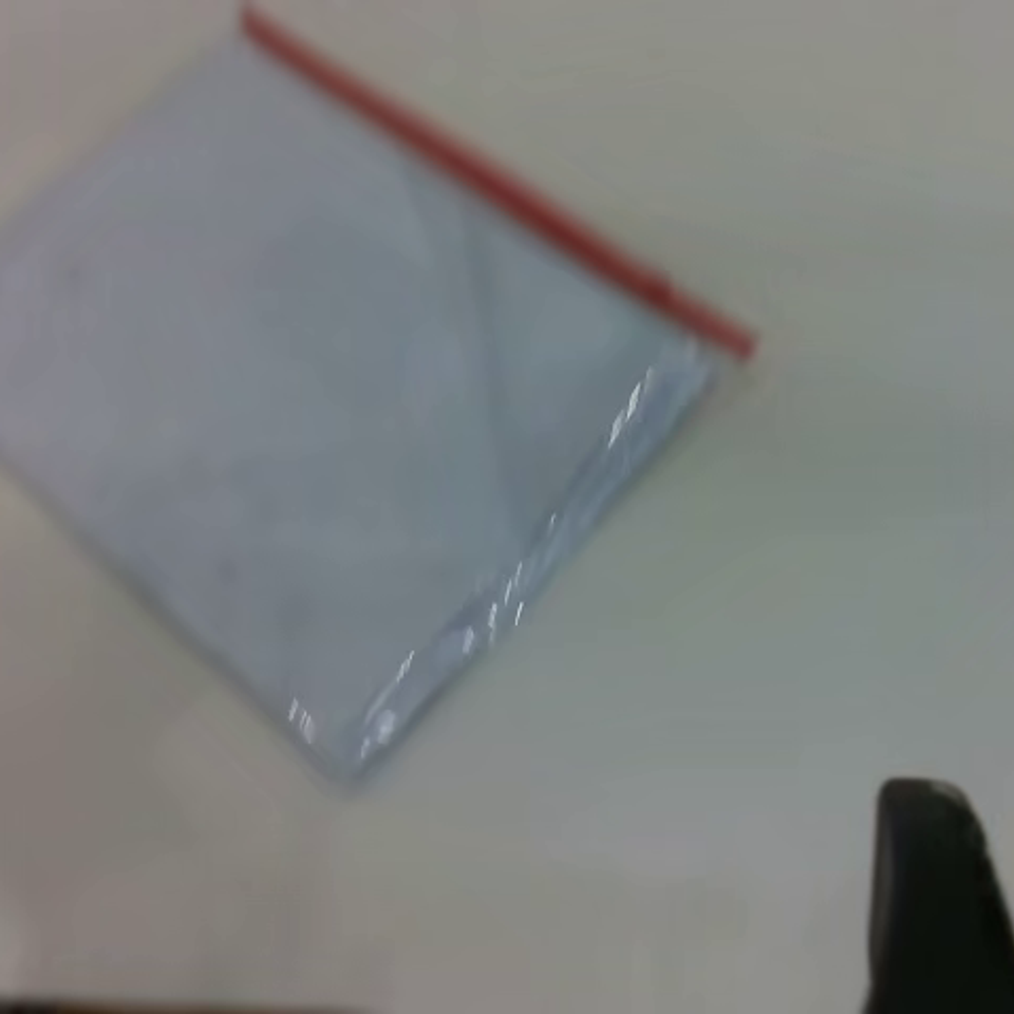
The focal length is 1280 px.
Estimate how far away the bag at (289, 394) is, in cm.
54.0
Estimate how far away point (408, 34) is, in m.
0.61
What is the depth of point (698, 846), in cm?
45.2
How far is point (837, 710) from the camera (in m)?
0.46
